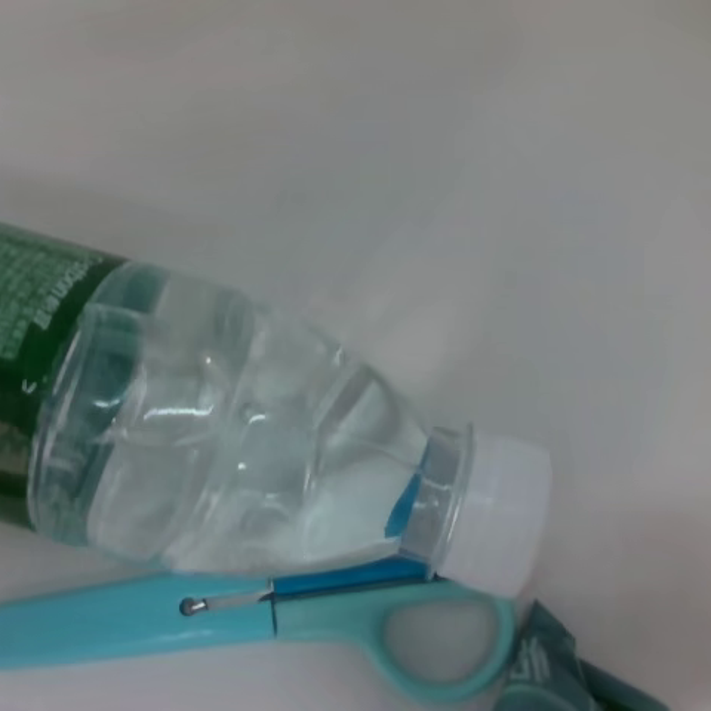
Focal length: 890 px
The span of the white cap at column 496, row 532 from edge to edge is 1.8 centimetres.
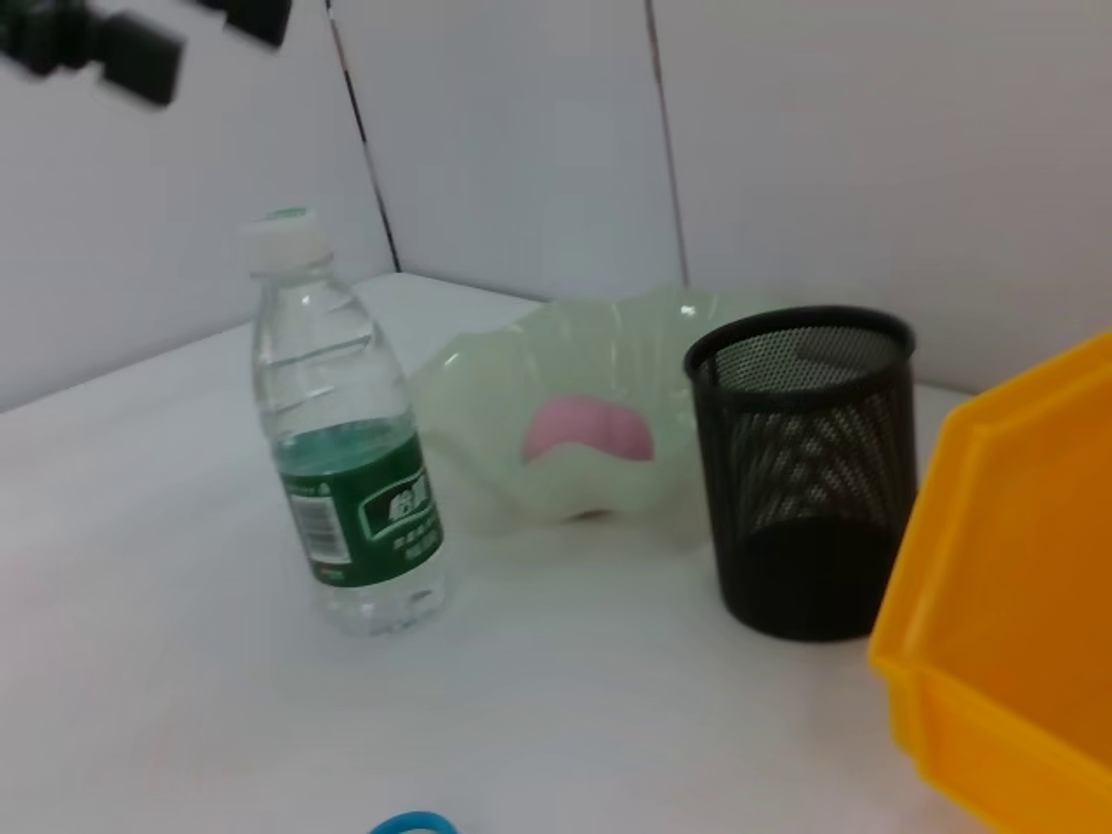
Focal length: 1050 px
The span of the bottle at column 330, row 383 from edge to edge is 5.6 centimetres.
